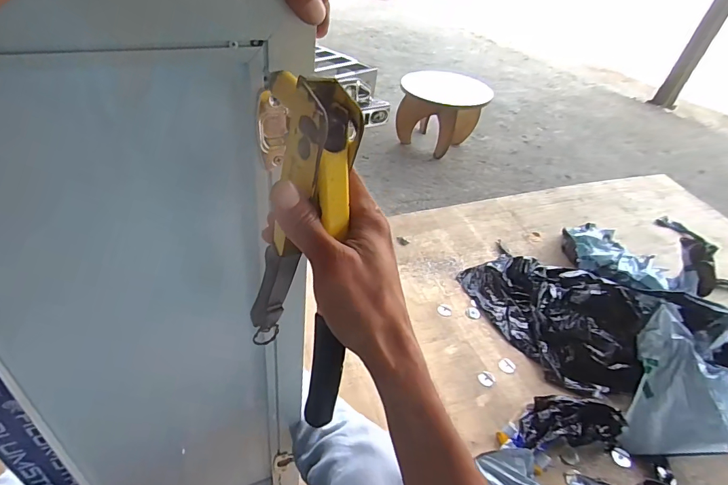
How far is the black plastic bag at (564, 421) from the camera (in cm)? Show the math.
Opposite edges: (517, 421), (625, 421)
Physical size: about 22.1 cm
Size in the image = 625 - 517 = 108 px
Focal length: about 400 px
Distance = focal length * physical size / size in the image = 400 * 22.1 / 108 = 81.9 cm
